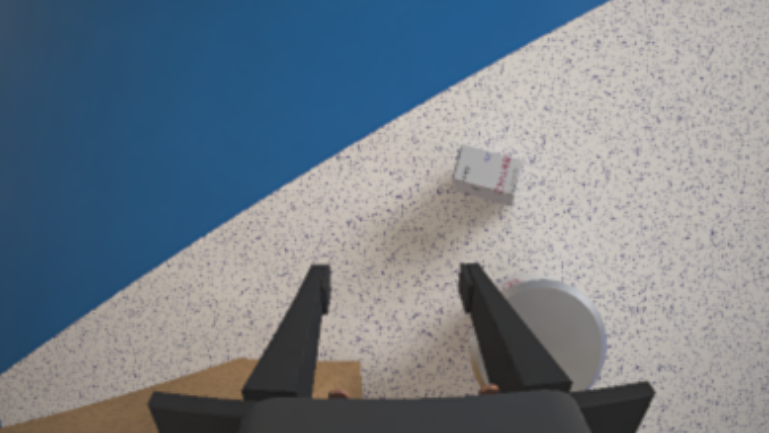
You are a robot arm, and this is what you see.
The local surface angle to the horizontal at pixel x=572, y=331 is 0°.
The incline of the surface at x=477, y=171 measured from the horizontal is 0°.
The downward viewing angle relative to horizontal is 76°.
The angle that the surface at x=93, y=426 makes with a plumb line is 0°.
